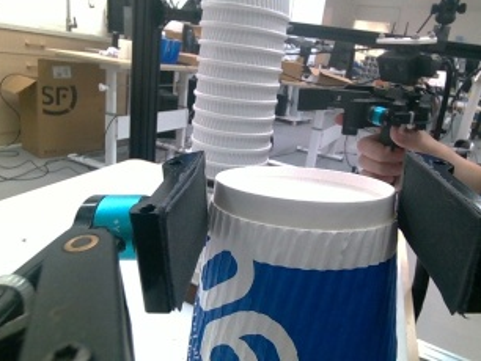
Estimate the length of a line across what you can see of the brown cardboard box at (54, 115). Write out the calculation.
Actual size ≈ 63.9 cm
Edge pixels: (54, 61), (54, 156)
Size in the image = 156 - 61 = 95 px
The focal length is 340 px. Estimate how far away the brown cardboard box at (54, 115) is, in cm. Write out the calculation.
Depth = focal length · actual size / size in the image = 340 · 63.9 / 95 = 228.7 cm
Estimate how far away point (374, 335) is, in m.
0.086
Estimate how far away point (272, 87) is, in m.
0.310
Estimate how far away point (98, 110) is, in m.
2.518
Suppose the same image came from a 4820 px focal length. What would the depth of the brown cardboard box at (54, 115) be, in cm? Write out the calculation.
Depth = focal length · actual size / size in the image = 4820 · 63.9 / 95 = 3242.1 cm
